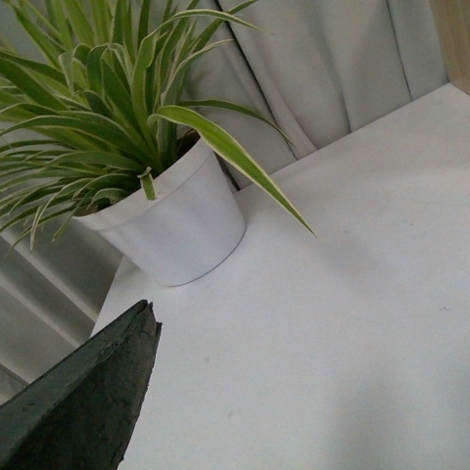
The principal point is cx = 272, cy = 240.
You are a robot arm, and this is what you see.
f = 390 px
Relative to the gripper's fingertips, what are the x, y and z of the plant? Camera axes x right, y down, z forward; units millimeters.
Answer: (-153, -134, 224)
